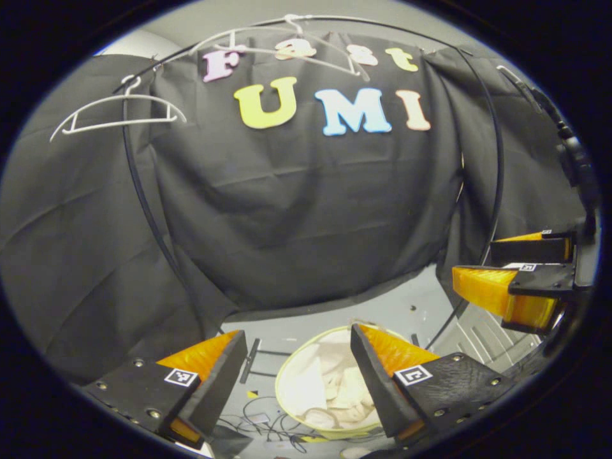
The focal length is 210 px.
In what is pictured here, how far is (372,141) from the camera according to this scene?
86.2cm

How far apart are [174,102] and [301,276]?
1.347 metres

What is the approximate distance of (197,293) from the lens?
105.8cm

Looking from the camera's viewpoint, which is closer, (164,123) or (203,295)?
(164,123)

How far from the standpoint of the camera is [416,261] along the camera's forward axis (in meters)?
1.278

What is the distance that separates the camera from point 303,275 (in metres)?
1.141

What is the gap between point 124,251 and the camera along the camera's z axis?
0.640 metres

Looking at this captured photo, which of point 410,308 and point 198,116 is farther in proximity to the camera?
point 410,308

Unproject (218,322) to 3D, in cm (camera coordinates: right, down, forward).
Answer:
(-60.4, 73.7, 119.3)

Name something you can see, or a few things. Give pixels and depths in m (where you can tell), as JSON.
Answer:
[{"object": "black curved rail pole", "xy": [147, 212], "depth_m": 0.456}, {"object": "cream garment", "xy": [328, 389]}, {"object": "round laundry hamper", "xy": [283, 374]}]

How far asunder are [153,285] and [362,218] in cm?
114.7

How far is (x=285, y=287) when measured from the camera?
1.175m

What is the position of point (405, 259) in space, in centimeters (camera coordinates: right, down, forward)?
(65.9, 22.0, 122.9)

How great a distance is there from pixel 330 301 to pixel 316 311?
4.76 inches

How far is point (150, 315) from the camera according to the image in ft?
2.393

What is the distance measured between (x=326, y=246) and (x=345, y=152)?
547 millimetres

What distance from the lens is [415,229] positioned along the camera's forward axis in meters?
1.141

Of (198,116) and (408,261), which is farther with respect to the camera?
(408,261)
